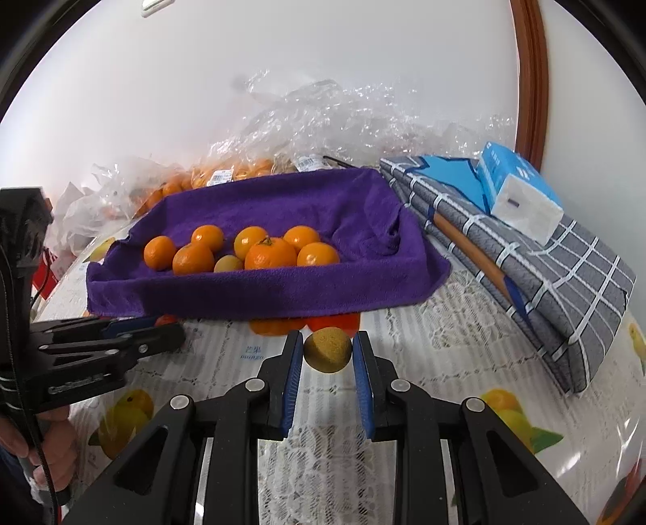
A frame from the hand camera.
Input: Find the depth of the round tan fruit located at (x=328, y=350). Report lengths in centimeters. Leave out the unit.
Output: 11.5
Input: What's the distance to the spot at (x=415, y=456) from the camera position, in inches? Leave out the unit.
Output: 1.8
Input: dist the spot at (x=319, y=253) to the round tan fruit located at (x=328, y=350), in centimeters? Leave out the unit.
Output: 8.3
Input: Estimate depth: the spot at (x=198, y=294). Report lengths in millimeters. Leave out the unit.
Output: 171
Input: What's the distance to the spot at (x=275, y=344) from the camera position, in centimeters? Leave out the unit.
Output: 16.7
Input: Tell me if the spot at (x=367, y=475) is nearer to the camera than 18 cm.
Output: Yep.
